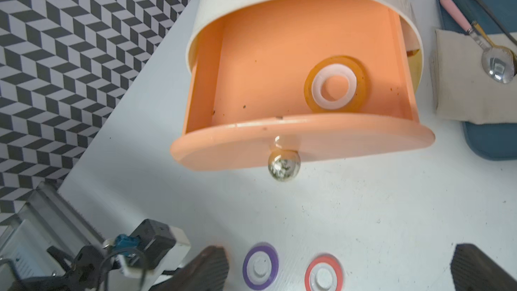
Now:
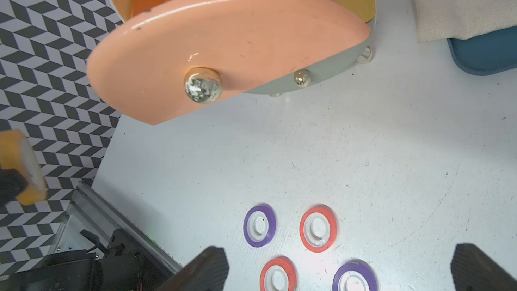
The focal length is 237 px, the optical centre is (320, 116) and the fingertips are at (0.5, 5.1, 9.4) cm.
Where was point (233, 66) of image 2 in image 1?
[314, 150]
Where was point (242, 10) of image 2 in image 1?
[358, 127]
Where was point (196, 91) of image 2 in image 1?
[279, 169]
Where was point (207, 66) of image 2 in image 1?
[292, 149]
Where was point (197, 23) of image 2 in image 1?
[316, 130]
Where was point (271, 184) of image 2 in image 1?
[277, 225]
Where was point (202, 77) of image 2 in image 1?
[288, 158]
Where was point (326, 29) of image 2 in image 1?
[409, 143]
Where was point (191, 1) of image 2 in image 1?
[321, 118]
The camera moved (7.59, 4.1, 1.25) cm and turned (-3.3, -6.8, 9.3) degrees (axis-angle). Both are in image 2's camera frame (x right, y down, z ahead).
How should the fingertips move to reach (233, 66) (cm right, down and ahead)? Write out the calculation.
In image 1: (314, 150)
Lens distortion: small
With the camera's turn undone = (314, 150) rotated by (3.3, 6.8, -9.3) degrees = (347, 135)
Shift in x = 347 - 233 = 114 px
Pixels from centre = 347 - 320 = 27 px
Depth = (focal length × move right - pixels from centre × move ahead) / shift = (237 × 7.59 - 27 × 1.25) / 114 = (1798.83 - 33.75) / 114 = 1765.08 / 114 = 15.5 cm
Right of the camera ≈ -5.7 cm
Down from the camera ≈ -3.0 cm
From the fingertips = (right, down, depth) - fingertips = (-5.7, -3.0, 15.5) - (0.5, 5.1, 9.4) = (-6.2, -8.1, 6.1) cm
Would the fingertips close on that exact spot? no
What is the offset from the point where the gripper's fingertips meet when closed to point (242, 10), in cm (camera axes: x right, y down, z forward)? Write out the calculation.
In image 1: (358, 127)
Lens distortion: small
With the camera's turn undone = (358, 127) rotated by (3.3, 6.8, -9.3) degrees = (388, 105)
Shift in x = 388 - 242 = 146 px
Pixels from centre = 388 - 320 = 68 px
Depth = (focal length × move right - pixels from centre × move ahead) / shift = (237 × 7.59 - 68 × 1.25) / 146 = (1798.83 - 85) / 146 = 1713.83 / 146 = 11.7 cm
Right of the camera ≈ -3.9 cm
Down from the camera ≈ -5.0 cm
From the fingertips = (right, down, depth) - fingertips = (-3.9, -5.0, 11.7) - (0.5, 5.1, 9.4) = (-4.4, -10.1, 2.3) cm
Would the fingertips close on that exact spot? no
